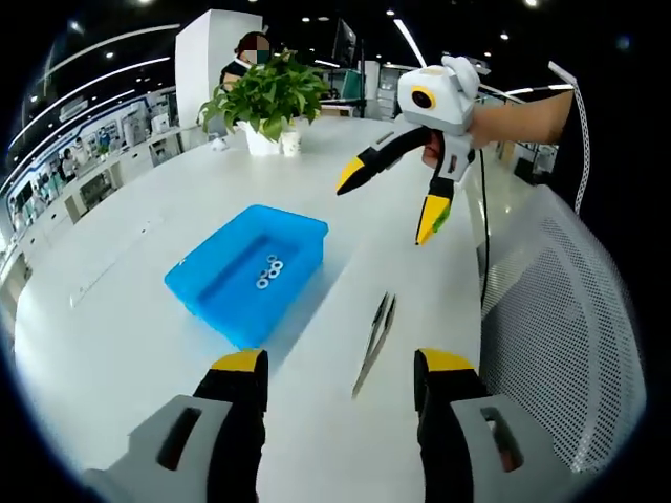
From the viewpoint of this photo, the spot at (198,155) is 72.1 cm away.
Straight-line distance, the spot at (174,381) to the spot at (509,180): 429.0 cm.
Of the spot at (333,397) and the spot at (509,180), the one with the larger depth is the spot at (509,180).
The distance between the camera and the spot at (396,332) comes out to 21.1 cm.
From the spot at (333,397) to the spot at (396,332) it is 9.2 cm.
When the spot at (174,381) and the spot at (250,372) are compared by distance to the camera, the closer is the spot at (250,372).
